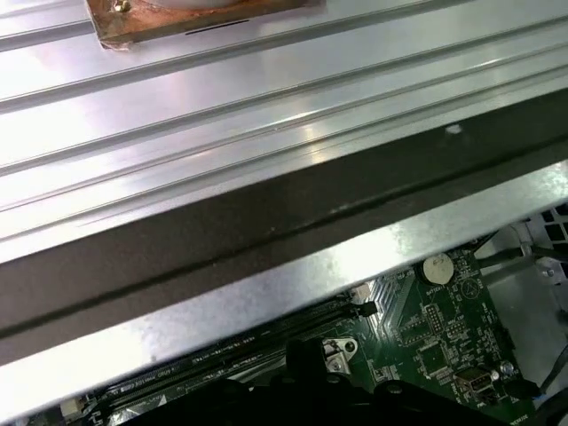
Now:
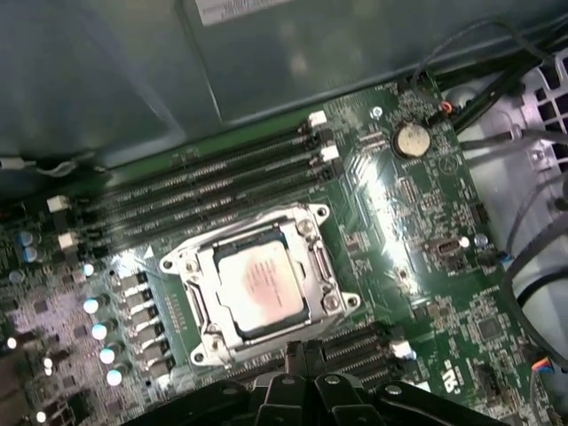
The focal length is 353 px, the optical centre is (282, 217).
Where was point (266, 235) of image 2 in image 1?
hidden
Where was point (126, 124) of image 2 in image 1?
hidden
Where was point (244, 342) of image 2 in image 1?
out of view
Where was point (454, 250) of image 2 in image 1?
[488, 386]
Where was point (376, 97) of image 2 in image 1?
hidden
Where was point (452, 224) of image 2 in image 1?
[477, 352]
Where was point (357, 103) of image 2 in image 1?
hidden
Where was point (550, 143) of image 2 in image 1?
[559, 261]
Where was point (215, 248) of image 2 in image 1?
hidden
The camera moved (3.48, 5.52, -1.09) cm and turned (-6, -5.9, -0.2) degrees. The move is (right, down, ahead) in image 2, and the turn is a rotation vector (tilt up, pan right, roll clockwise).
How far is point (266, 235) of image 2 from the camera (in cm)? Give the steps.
In image 1: hidden, so can't triangulate
Estimated depth ≈ 20.2 cm
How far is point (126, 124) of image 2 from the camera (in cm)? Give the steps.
In image 1: hidden, so can't triangulate
Estimated depth ≈ 16.4 cm
